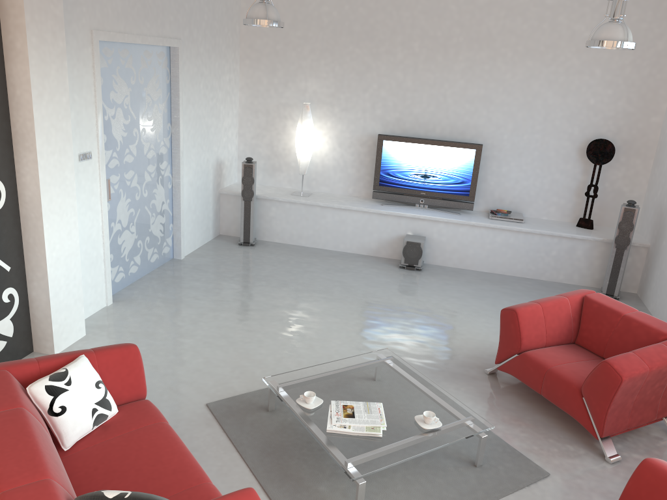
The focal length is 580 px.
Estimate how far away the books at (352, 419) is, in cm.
367.1
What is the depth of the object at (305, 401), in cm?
379.5
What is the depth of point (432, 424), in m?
3.640
